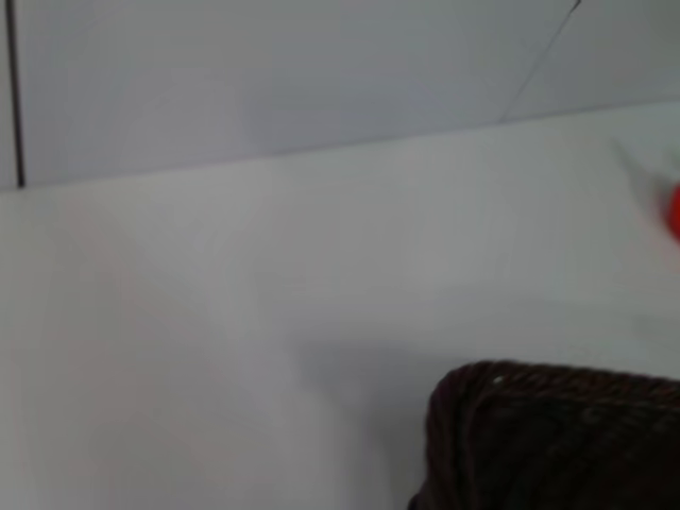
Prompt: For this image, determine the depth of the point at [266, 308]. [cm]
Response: 39.7

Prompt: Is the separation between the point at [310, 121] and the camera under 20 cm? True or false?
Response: false

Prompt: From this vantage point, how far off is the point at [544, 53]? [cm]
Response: 48.9

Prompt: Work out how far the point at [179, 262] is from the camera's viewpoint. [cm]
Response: 39.9

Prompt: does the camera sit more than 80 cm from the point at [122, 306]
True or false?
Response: false

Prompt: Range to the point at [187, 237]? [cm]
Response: 41.2

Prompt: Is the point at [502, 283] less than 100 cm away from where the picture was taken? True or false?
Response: true

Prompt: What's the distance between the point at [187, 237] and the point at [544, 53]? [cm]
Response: 29.7

